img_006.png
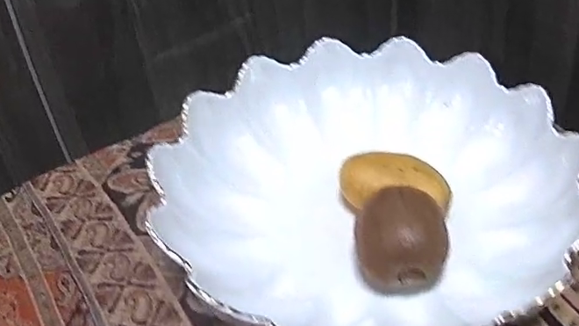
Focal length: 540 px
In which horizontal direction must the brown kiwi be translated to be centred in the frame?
left
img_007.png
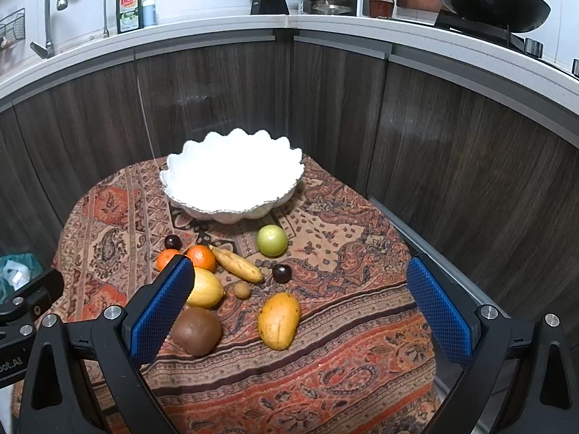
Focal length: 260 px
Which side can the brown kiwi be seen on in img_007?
left
